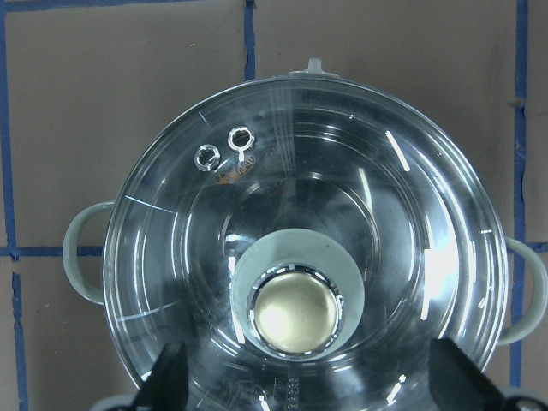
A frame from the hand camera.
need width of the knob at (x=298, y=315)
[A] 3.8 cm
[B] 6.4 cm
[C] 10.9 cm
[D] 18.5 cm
A

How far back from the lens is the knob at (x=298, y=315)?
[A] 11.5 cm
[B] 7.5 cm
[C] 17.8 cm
C

